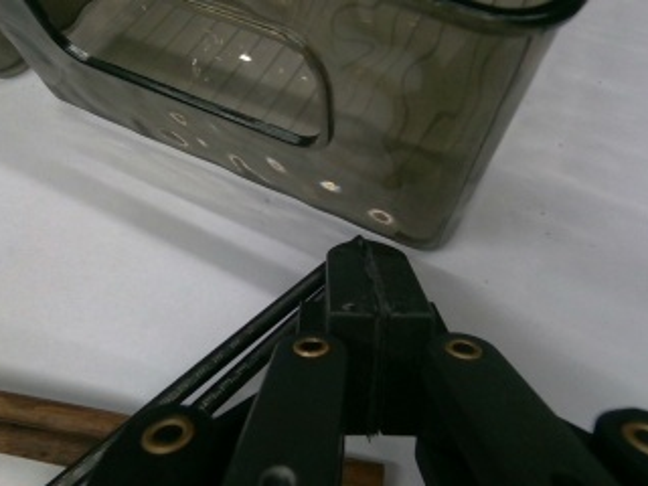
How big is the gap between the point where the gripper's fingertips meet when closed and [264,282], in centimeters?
2.8

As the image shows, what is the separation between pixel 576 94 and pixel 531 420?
131 mm

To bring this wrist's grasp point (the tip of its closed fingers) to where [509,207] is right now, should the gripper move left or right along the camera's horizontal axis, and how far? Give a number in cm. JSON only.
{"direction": "right", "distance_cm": 4.8}

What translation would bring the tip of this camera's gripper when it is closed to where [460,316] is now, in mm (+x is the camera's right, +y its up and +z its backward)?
(30, -13, -6)

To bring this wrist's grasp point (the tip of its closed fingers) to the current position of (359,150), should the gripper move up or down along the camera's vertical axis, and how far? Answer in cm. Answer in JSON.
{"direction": "up", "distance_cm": 2.7}

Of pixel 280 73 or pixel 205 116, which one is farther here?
pixel 280 73

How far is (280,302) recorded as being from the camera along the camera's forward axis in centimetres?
10.5

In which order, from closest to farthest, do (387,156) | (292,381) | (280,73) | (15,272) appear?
(292,381) < (387,156) < (15,272) < (280,73)

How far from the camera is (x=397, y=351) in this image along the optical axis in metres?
0.07

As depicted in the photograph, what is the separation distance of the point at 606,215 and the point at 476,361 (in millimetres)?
90

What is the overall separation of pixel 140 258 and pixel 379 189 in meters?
0.07

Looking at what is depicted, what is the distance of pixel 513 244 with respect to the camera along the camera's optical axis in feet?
0.41

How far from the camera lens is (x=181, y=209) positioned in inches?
5.42

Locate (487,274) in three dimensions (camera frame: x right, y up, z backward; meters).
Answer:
(0.045, -0.009, -0.123)

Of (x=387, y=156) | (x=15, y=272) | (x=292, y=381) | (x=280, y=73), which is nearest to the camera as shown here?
(x=292, y=381)

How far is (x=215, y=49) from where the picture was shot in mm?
163

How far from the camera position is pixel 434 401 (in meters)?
0.07

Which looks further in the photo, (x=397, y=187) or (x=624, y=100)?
(x=624, y=100)

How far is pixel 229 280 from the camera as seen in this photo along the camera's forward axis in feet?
0.42

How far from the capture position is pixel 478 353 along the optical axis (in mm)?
68

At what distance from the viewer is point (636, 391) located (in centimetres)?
10.8

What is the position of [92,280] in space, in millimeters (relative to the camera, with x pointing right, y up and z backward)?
(-68, -11, -128)

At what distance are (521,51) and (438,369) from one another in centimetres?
4.6

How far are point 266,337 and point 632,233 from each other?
0.11 metres

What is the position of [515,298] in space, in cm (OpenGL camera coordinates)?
(5.2, -1.5, -12.0)
